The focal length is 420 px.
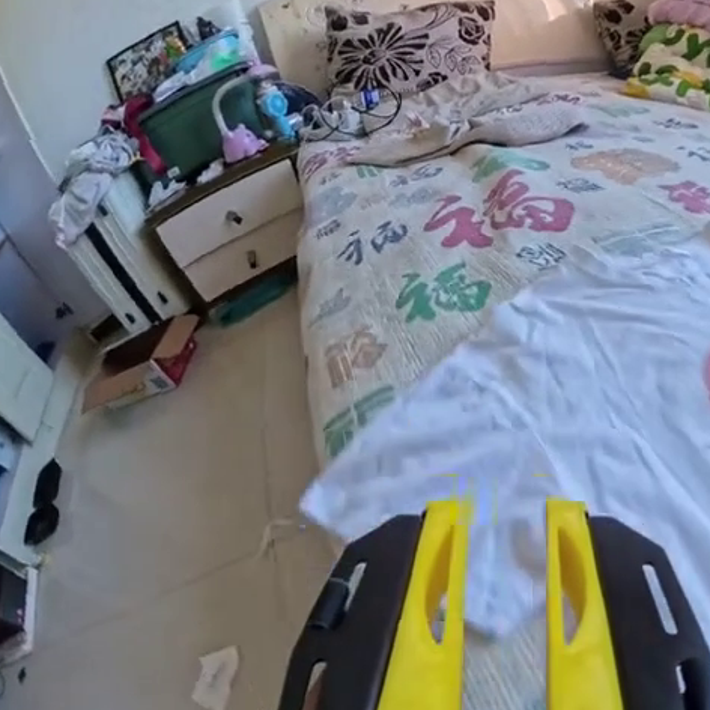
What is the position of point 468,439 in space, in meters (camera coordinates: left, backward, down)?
(-0.081, -0.295, 0.060)

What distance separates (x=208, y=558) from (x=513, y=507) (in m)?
0.854

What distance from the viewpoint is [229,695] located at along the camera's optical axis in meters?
0.639

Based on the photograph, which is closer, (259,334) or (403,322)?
(403,322)

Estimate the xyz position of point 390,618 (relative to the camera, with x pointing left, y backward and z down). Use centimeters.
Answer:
(-0.4, -7.3, 5.1)

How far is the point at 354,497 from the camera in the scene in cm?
30.5

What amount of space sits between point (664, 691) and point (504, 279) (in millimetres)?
437

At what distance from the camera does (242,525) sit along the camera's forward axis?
2.973 ft

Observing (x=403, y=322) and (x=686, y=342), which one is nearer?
(x=686, y=342)

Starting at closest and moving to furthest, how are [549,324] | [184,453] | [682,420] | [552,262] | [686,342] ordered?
1. [682,420]
2. [686,342]
3. [549,324]
4. [552,262]
5. [184,453]

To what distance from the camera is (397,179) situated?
826 millimetres

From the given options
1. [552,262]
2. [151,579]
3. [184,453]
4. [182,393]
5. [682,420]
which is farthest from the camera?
[182,393]

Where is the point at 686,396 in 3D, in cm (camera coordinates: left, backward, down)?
(-24.3, -25.1, 1.6)

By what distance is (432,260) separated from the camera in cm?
52.0

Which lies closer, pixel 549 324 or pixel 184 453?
pixel 549 324

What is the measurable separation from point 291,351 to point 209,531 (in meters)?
0.561

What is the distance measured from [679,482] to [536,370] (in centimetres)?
14.5

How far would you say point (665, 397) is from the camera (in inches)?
10.15

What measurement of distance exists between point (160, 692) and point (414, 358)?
0.892m

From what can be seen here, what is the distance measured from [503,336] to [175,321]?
134.2 centimetres

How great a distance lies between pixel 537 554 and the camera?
0.213 meters

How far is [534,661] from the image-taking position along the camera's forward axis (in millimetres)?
169

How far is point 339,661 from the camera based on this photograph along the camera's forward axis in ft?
0.213
